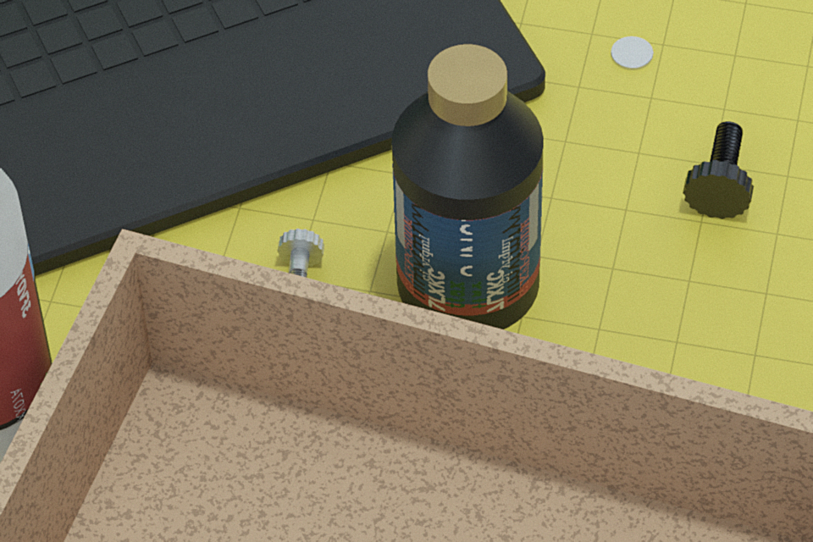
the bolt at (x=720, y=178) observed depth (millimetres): 1157
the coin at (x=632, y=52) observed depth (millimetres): 1234
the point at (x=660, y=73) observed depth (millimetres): 1229
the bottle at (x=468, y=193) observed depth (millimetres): 1072
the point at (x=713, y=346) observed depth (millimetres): 1138
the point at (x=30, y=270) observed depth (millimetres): 1035
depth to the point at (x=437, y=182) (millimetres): 1073
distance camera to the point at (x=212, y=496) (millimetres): 1094
